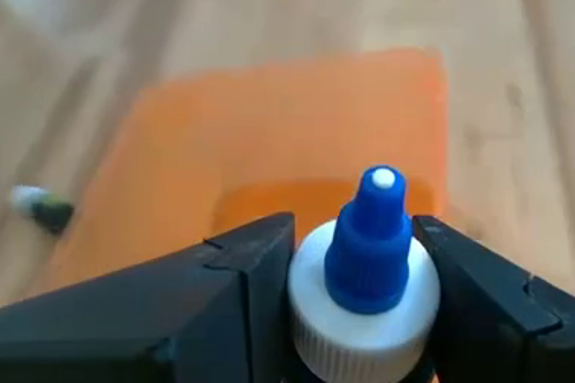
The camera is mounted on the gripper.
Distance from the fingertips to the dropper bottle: 3 centimeters.
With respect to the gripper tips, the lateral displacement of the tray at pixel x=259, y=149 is 4 centimeters to the left.
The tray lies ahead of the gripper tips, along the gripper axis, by 15 centimeters.
